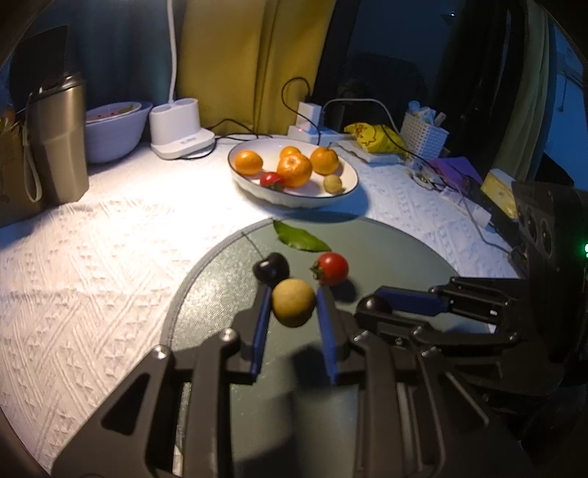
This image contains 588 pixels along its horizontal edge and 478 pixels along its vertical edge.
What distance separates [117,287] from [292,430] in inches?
6.48

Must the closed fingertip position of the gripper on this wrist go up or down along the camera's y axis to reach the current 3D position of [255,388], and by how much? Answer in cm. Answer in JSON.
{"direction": "down", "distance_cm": 5.8}

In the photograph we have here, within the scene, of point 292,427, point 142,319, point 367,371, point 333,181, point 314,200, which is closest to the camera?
point 367,371

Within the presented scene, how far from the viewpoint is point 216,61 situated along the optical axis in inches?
11.23

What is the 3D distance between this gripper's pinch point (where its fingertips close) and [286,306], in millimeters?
20

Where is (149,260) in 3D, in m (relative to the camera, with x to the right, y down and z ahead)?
(-0.124, 0.019, 0.166)

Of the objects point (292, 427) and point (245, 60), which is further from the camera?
point (245, 60)

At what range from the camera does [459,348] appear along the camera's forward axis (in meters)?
0.079

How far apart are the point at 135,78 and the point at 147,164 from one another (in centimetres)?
18.5

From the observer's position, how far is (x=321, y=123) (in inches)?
17.77

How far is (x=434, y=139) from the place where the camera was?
17.45 inches

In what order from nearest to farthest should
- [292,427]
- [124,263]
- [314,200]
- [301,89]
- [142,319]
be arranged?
[292,427] < [142,319] < [124,263] < [314,200] < [301,89]

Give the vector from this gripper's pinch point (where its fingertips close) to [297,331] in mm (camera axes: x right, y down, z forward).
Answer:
(4, 31, 19)

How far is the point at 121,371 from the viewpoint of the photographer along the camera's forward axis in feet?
0.312

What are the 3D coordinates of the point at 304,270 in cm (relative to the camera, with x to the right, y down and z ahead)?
(1.0, 2.8, 19.2)

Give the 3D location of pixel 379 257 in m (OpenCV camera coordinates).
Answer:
(0.090, 0.020, 0.221)

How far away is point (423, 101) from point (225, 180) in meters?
0.788

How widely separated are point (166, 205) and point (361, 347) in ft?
0.766

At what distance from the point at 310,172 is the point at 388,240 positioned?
12.4 cm

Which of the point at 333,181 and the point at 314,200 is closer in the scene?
the point at 314,200

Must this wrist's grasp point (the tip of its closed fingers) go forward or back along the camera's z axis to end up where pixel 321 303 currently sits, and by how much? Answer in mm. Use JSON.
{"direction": "back", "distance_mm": 24}

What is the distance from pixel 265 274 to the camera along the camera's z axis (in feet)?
0.520

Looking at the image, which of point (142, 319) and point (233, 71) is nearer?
point (142, 319)

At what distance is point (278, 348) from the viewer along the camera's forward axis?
0.137 metres

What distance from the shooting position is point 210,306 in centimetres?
15.0

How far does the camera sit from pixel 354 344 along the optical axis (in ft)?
0.246

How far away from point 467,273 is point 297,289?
0.856 feet
